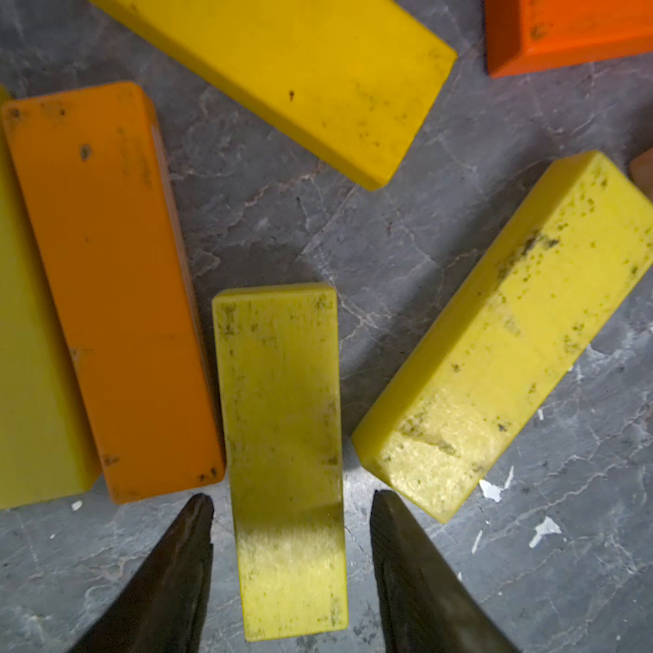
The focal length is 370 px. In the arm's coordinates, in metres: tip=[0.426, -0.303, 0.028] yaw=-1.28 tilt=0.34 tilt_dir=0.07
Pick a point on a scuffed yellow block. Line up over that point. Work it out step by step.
Scuffed yellow block: at (281, 430)
Going straight down, the gripper lands at: (293, 518)
Error right in the image ≈ -0.002 m
Error up in the image ≈ 0.024 m
Image right, in the arm's axes = (cos(yaw), sin(yaw)) = (cos(-1.28), sin(-1.28)) = (0.287, -0.958)
Image up, in the arm's axes = (-sin(yaw), cos(yaw)) = (0.958, 0.287)
Move = error right × image right + error up × image up = -0.002 × (0.287, -0.958) + 0.024 × (0.958, 0.287) = (0.022, 0.009) m
Target = tip + move = (0.426, -0.303) + (0.022, 0.009) = (0.448, -0.294) m
Length of the move = √(0.022² + 0.009²) = 0.024 m
Lined up before moving (within 0.02 m)? 0.024 ≥ 0.02, so no
